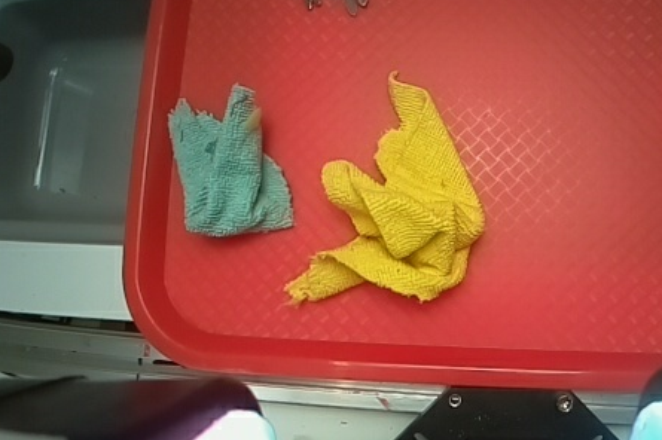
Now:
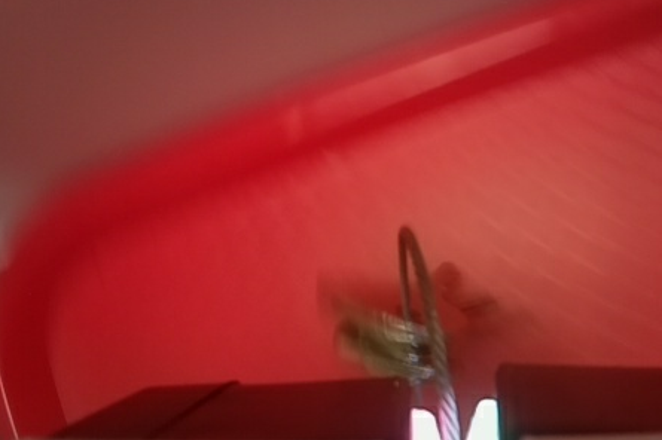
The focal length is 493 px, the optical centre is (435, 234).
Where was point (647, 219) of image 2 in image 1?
out of view
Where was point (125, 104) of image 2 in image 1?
out of view
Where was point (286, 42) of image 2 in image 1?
out of view
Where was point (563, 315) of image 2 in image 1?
[440, 21]
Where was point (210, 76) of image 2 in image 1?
out of view
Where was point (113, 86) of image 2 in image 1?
out of view
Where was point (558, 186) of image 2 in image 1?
out of view
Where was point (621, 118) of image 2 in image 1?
out of view
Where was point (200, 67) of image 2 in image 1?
out of view
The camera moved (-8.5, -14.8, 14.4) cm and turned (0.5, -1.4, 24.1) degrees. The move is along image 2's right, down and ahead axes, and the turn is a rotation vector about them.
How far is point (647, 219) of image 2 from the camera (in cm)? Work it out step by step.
Match in image 1: out of view, so can't triangulate
Estimated depth ~ 16.1 cm
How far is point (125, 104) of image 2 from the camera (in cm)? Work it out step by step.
Match in image 1: out of view, so can't triangulate
Estimated depth ~ 16.1 cm
